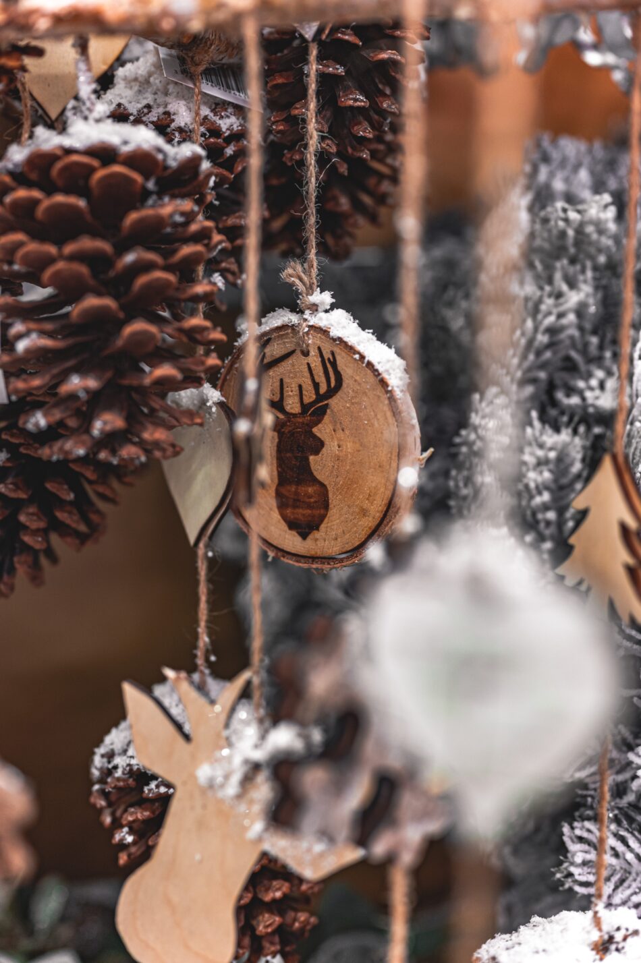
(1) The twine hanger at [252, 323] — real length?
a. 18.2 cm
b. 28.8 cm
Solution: a.
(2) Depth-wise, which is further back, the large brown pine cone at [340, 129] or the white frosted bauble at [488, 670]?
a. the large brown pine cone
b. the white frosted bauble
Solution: a.
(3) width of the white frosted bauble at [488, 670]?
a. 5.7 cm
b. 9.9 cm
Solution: a.
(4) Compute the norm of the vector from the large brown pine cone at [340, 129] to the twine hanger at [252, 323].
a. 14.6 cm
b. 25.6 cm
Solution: a.
